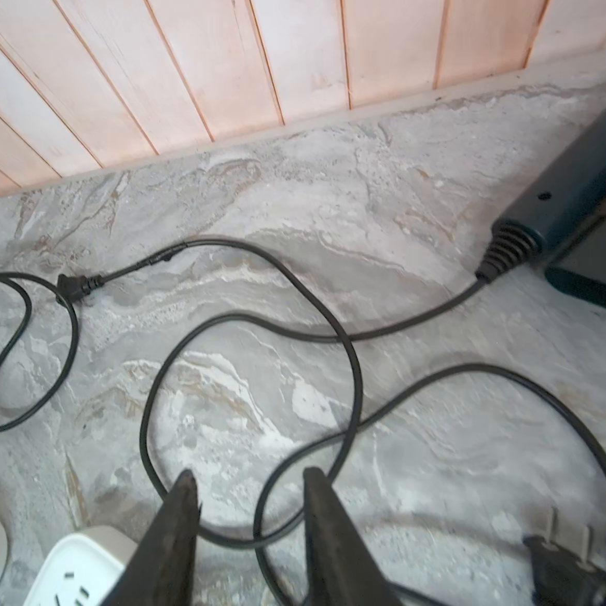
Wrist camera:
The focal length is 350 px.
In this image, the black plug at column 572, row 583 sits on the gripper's right.
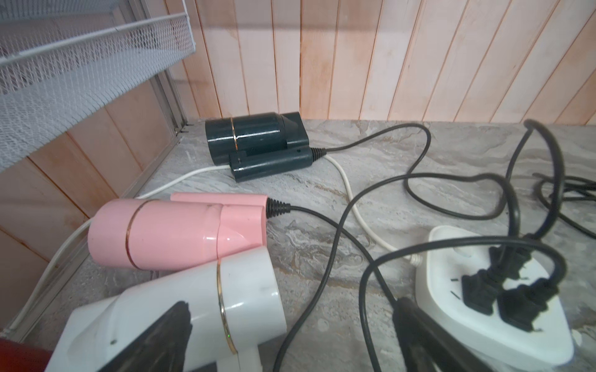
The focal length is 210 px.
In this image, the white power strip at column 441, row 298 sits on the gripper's right.
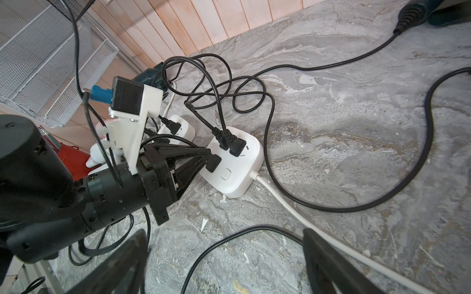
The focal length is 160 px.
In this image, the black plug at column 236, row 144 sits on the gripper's right.
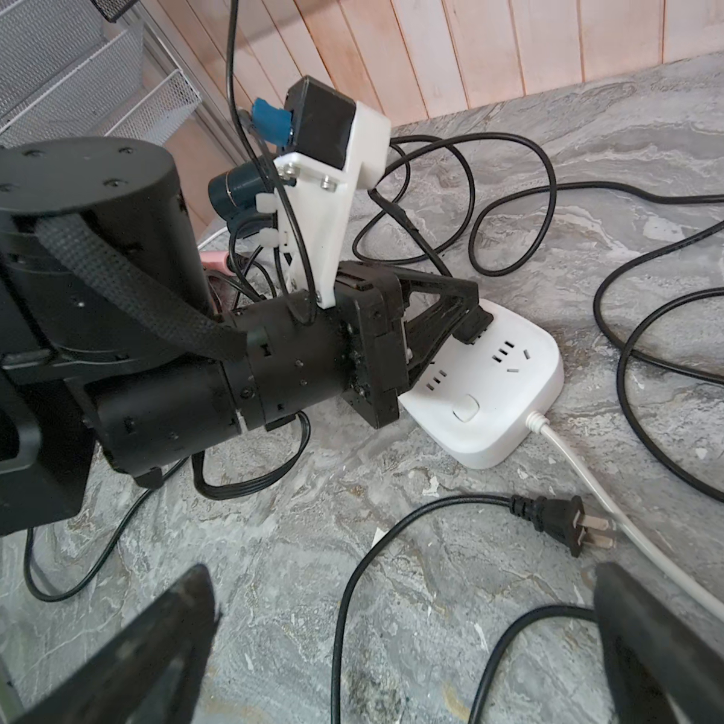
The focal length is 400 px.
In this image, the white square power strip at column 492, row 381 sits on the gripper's right.
